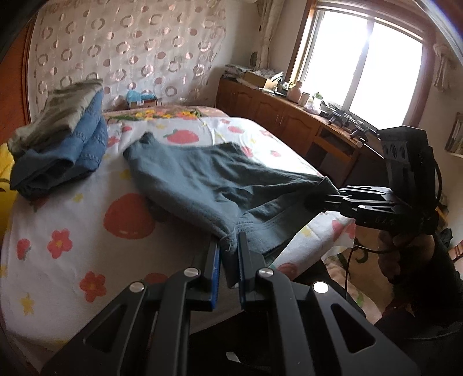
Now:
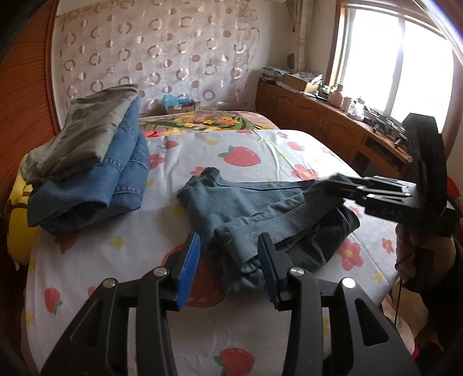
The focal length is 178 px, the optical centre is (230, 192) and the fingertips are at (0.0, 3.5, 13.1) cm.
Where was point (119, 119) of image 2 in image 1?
[86, 104]
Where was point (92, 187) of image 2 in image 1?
[63, 150]
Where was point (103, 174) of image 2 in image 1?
[72, 142]
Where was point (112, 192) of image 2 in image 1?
[77, 156]
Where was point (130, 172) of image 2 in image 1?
[91, 145]
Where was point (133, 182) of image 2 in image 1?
[93, 151]
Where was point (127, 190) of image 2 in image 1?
[88, 157]
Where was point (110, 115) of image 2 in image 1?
[80, 100]
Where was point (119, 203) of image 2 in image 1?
[81, 165]
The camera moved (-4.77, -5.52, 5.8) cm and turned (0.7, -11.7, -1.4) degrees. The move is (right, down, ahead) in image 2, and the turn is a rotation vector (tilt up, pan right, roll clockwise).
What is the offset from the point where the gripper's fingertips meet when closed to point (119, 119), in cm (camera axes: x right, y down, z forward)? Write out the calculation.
Match in image 1: (86, 104)
Lens distortion: too large to triangulate
Depth by eye ≈ 18.9 cm
Right of the camera ≈ -14.8 cm
Down from the camera ≈ -9.7 cm
Offset = (right, down, depth) - fingertips = (-14.8, -9.7, 18.9) - (0.0, 3.5, 13.1) = (-14.8, -13.2, 5.8) cm
If I closed now, would that point be between the fingertips? no
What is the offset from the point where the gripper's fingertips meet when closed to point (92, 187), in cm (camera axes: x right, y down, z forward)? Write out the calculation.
Match in image 1: (63, 150)
Lens distortion: too large to triangulate
Depth by eye ≈ 14.2 cm
Right of the camera ≈ -14.1 cm
Down from the camera ≈ -0.5 cm
Offset = (right, down, depth) - fingertips = (-14.1, -0.5, 14.2) - (0.0, 3.5, 13.1) = (-14.1, -4.0, 1.1) cm
If I closed now, would that point be between the fingertips? no
